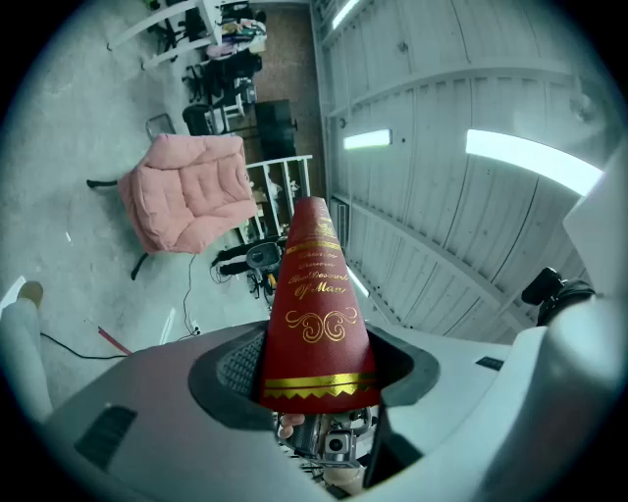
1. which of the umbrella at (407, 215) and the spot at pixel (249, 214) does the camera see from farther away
This photo doesn't show any umbrella.
